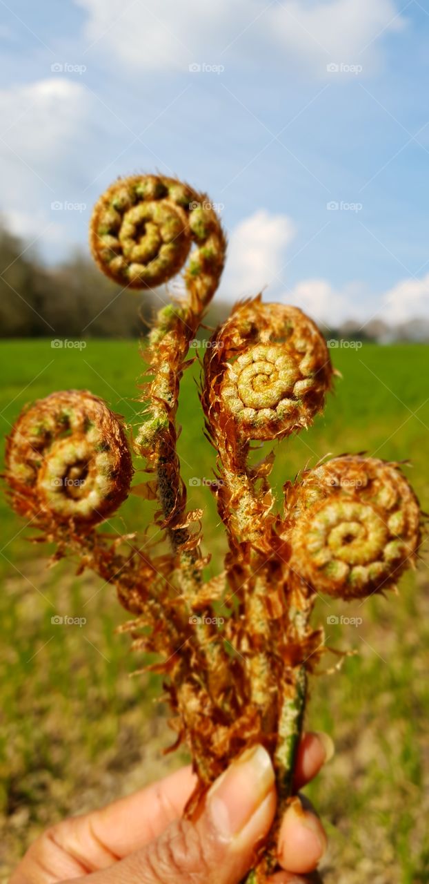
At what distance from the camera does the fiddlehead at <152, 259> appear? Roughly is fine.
About 8 inches.
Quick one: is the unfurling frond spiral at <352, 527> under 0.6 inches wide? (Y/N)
N.
